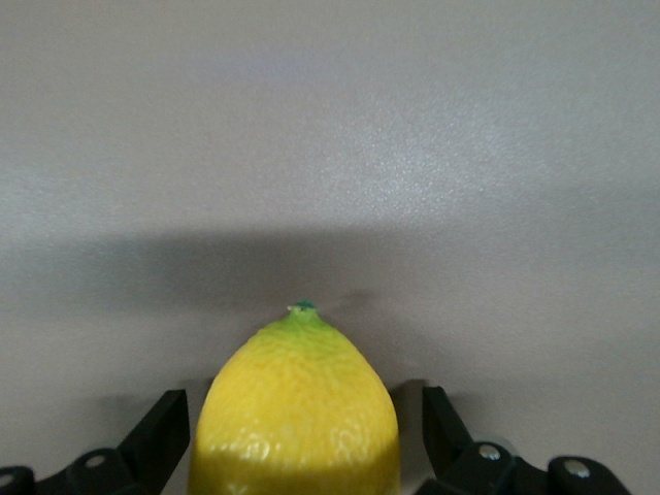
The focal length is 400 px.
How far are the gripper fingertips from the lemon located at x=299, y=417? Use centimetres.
approximately 6.2 cm
